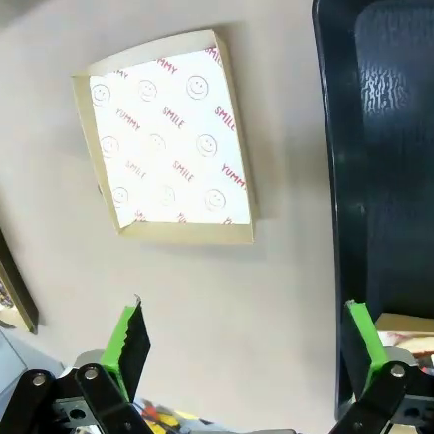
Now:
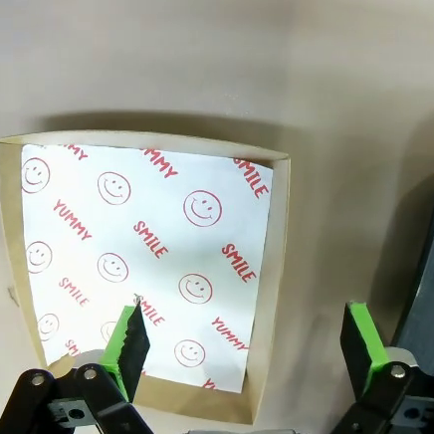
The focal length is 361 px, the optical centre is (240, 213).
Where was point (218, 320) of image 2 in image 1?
[225, 166]
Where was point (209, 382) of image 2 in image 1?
[228, 219]
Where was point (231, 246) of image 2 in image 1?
[219, 107]
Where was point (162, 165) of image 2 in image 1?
[168, 66]
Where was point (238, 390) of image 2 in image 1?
[247, 221]
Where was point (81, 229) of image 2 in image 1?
[134, 124]
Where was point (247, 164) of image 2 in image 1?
[212, 50]
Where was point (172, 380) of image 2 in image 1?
[206, 226]
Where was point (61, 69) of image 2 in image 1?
[105, 31]
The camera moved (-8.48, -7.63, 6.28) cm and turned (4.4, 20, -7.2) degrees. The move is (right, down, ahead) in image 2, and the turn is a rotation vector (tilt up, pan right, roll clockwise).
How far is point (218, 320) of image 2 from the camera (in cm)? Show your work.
In image 1: (225, 166)
Lens distortion: small
With the camera's turn undone = (225, 166) rotated by (-4.4, -20, 7.2) degrees = (97, 182)
Disparity in y = 182 − 320 = -138 px
Pixels from centre = 182 − 213 = -31 px
Depth = (focal length × move down − pixels from centre × move ahead) ÷ disparity = (361 × (-7.63) − (-31) × 6.28) ÷ (-138) = (-2754.43 − (-194.68)) ÷ (-138) = -2559.75 ÷ (-138) = 18.5 cm
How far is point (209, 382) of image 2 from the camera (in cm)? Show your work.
In image 1: (228, 219)
Lens distortion: too large to triangulate
Estimated depth ≈ 19.0 cm
